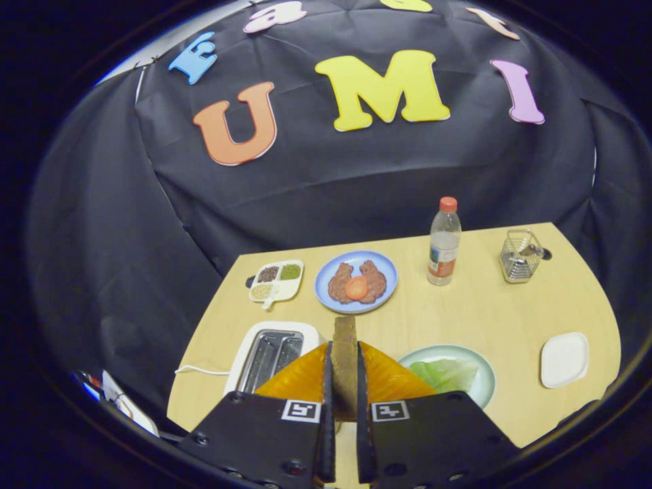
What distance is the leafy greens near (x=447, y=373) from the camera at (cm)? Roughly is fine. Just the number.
25
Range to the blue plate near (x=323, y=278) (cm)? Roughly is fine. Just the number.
56
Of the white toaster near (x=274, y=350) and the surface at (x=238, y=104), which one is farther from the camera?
surface at (x=238, y=104)
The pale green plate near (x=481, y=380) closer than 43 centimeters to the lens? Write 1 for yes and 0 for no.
1
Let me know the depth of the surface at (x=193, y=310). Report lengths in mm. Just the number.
883
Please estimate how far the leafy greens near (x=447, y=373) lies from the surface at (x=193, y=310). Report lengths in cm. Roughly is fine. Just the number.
107
